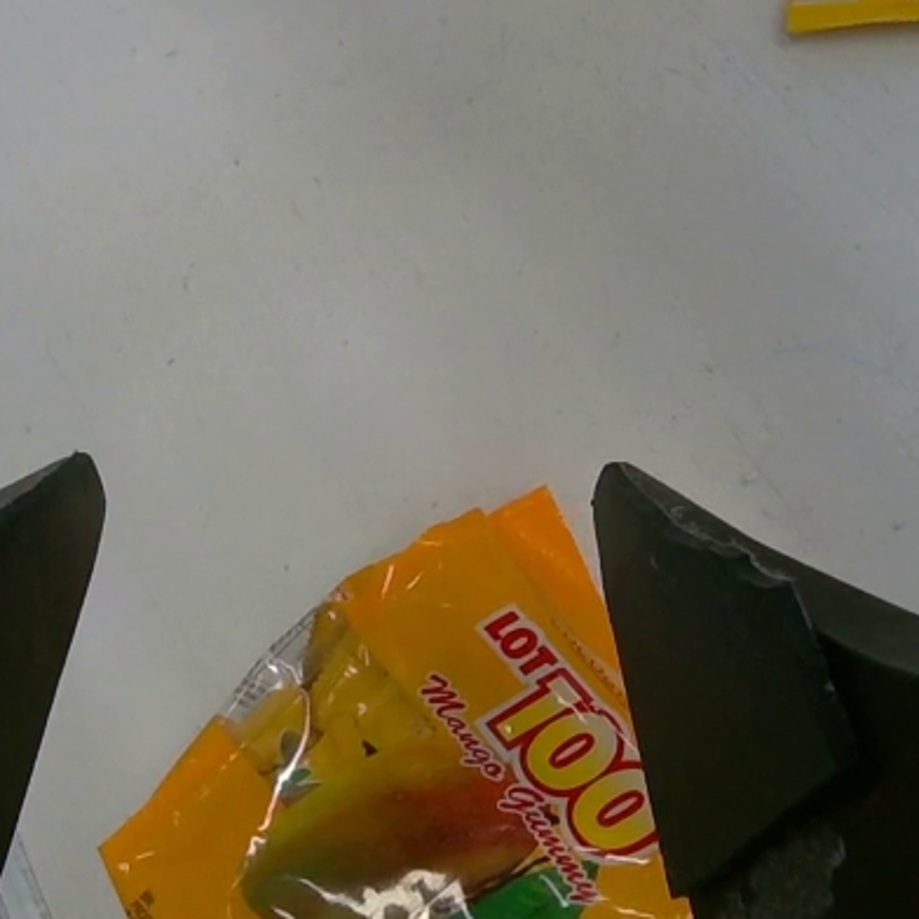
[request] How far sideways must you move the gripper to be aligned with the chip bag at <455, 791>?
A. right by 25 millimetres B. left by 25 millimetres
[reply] A. right by 25 millimetres
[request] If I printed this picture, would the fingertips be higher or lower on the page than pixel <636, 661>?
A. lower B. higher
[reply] B. higher
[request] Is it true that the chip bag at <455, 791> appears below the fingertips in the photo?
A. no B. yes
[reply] B. yes
